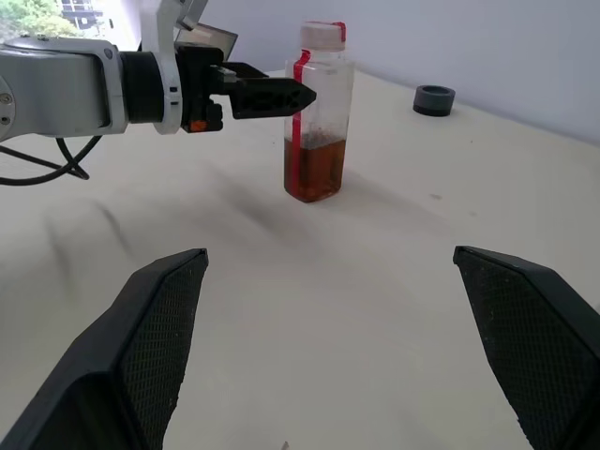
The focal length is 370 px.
grip width for the white cap (millimeters): 22
the white cap distance from lens (millimeters): 289
the white cap span (millimeters): 36
d(the bottle at (x=315, y=133), the white cap at (x=322, y=37)) (millimeters): 79
